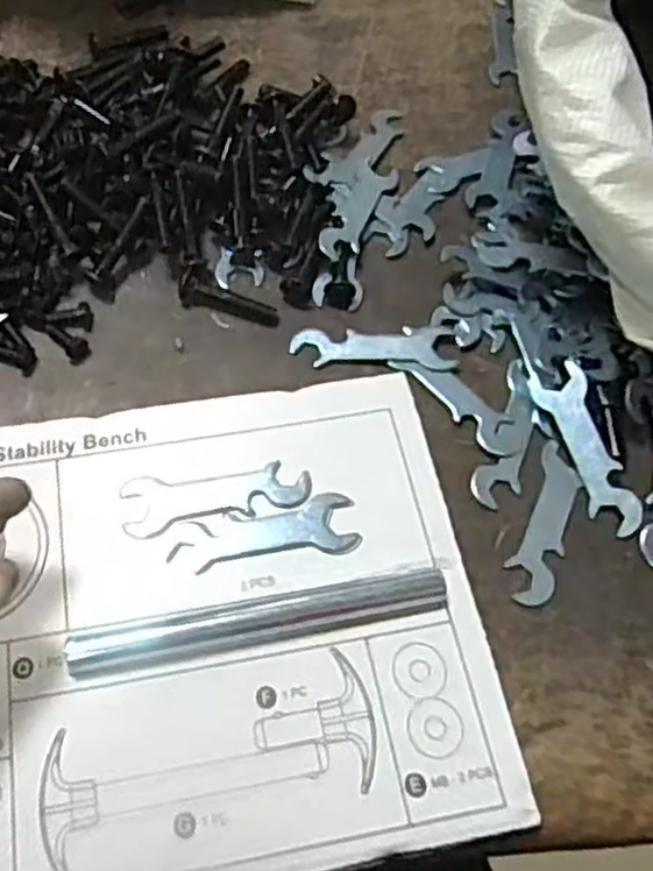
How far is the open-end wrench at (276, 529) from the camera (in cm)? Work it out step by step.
Edges: (167, 561), (360, 535)
Real size across the line of sight ~ 9.4 cm
Size in the image = sqrt((360 - 167)**2 + (561 - 535)**2) = 195 px
Focal length ~ 830 px
Depth = focal length * real size / size in the image = 830 * 9.4 / 195 = 40.0 cm
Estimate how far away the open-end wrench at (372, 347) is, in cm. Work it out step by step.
Edges: (289, 349), (436, 349)
Real size across the line of sight ~ 8.3 cm
Size in the image = 436 - 289 = 147 px
Depth = focal length * real size / size in the image = 830 * 8.3 / 147 = 46.9 cm
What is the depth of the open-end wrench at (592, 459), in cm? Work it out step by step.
Edges: (539, 380), (618, 537)
Real size across the line of sight ~ 9.2 cm
Size in the image = sqrt((618 - 539)**2 + (537 - 380)**2) = 176 px
Depth = focal length * real size / size in the image = 830 * 9.2 / 176 = 43.4 cm
